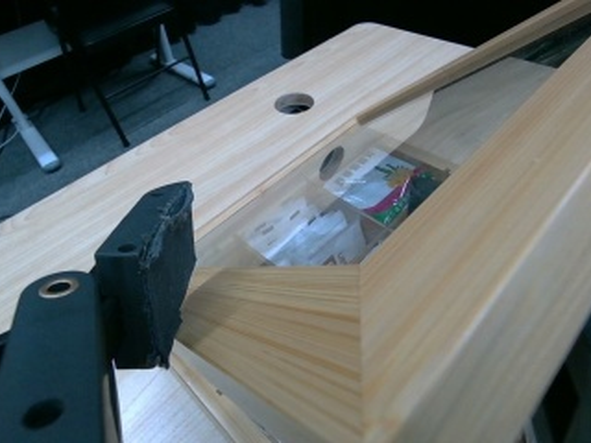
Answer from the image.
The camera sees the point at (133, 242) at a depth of 8.3cm.
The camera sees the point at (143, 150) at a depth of 45.9cm.
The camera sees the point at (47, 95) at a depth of 189.6cm.
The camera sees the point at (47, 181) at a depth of 150.5cm.
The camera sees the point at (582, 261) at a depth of 6.3cm.
